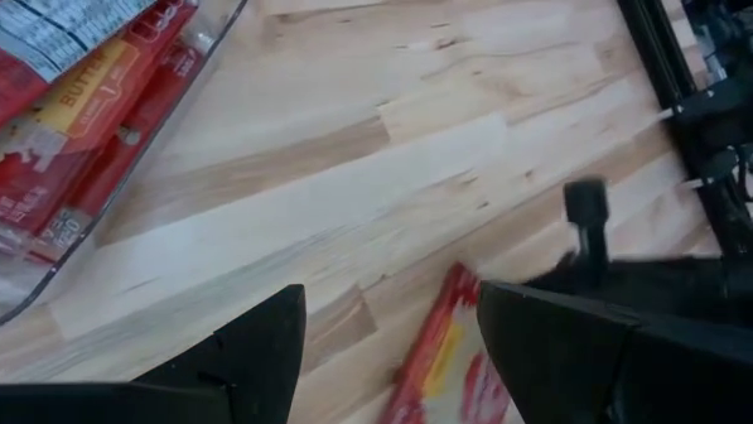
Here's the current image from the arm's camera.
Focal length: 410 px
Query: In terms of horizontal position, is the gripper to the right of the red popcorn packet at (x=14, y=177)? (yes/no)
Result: Yes.
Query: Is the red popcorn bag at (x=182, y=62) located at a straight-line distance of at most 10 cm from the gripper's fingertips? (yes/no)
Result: No.
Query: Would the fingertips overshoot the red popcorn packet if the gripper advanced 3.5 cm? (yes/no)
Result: No.
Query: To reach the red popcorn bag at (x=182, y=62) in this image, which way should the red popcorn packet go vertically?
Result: Up.
